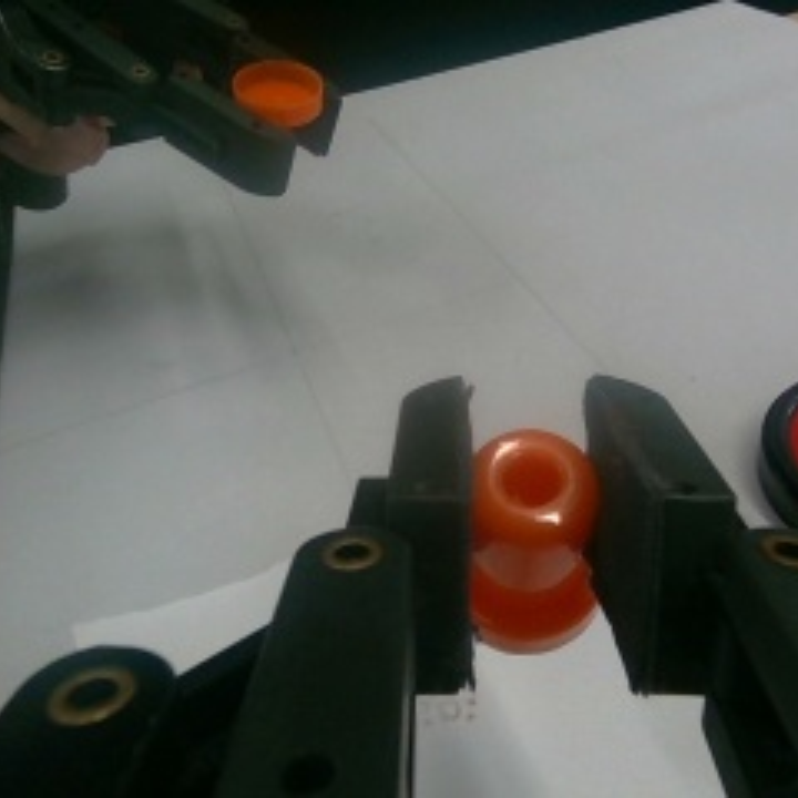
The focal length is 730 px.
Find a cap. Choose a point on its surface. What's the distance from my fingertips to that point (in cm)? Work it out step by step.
Where the fingertips would meet: at (521, 440), depth ~ 11.2 cm
Cap: at (274, 94), depth ~ 21.7 cm
Ahead = object depth - fingertip depth = 21.7 - 11.2 = 10.5 cm
Right of the fingertips ~ -6.6 cm
Down from the fingertips ~ -9.8 cm
Total distance = sqrt(ahead**2 + right**2 + down**2) = sqrt(10.5**2 + (-6.6)**2 + (-9.8)**2) = 15.8 cm
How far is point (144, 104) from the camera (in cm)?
21.1
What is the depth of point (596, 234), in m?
0.31
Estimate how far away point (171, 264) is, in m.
0.33
